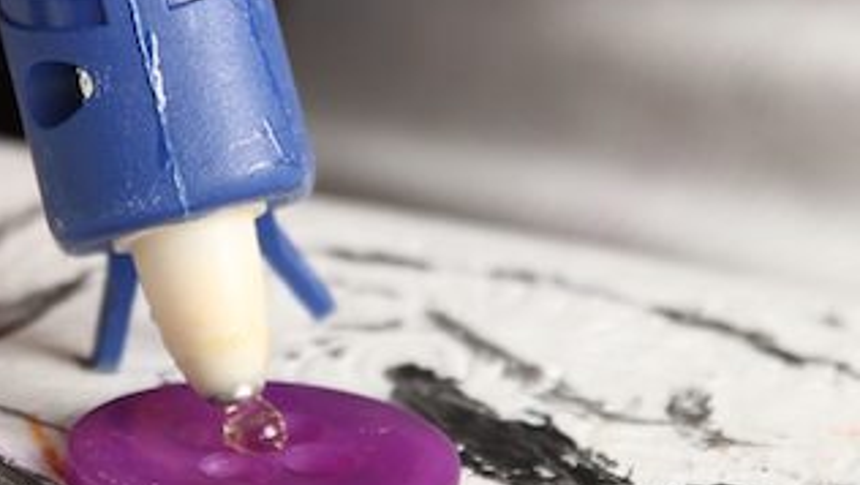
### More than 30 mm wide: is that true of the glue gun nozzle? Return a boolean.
false

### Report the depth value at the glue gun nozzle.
430 mm

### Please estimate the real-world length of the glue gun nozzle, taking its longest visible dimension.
18 mm

